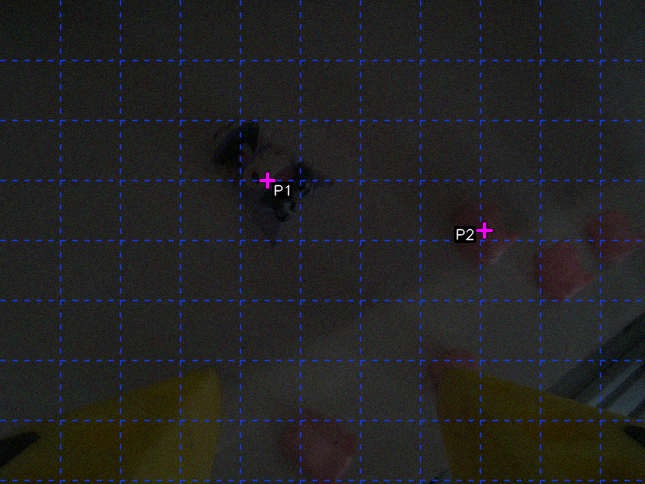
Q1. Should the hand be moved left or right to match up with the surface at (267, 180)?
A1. Left.

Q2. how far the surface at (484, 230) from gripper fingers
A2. 21.5 cm.

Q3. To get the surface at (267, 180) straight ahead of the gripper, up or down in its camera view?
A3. Up.

